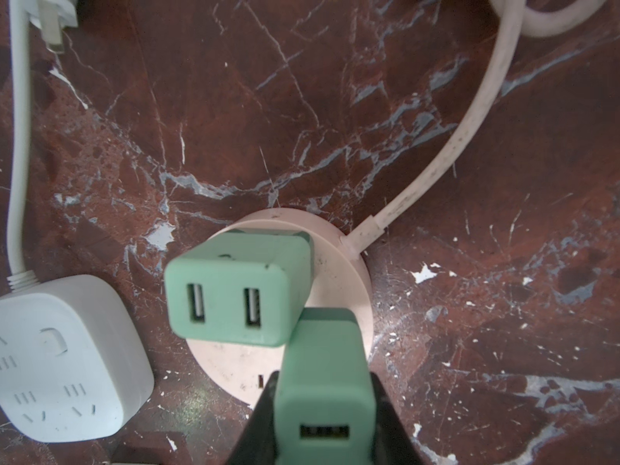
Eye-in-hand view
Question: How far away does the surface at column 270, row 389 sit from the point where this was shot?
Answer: 8.1 cm

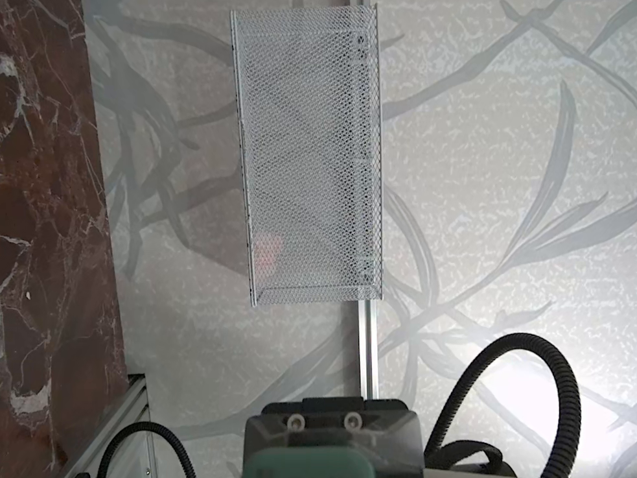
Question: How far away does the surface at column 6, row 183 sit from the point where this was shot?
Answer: 40.0 cm

